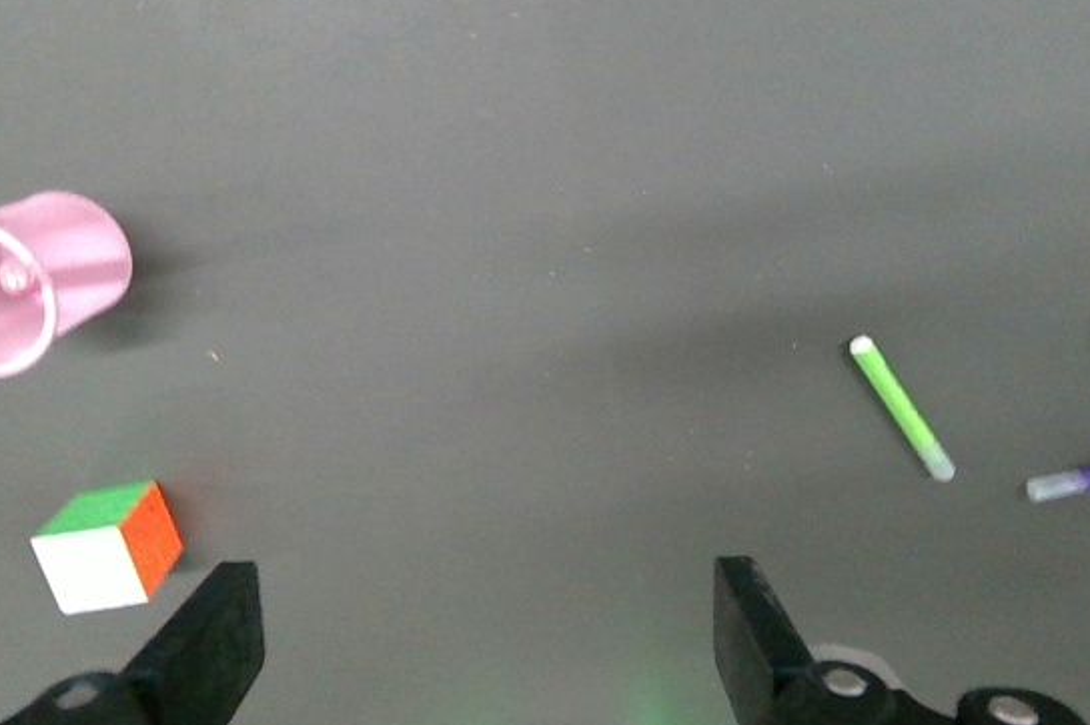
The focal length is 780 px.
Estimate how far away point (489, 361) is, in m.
0.534
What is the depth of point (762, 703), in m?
0.117
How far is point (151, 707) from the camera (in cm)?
11.3
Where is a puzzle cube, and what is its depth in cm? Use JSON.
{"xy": [107, 547], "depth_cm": 51.7}
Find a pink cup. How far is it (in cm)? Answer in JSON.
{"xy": [1, 281], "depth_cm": 49.7}
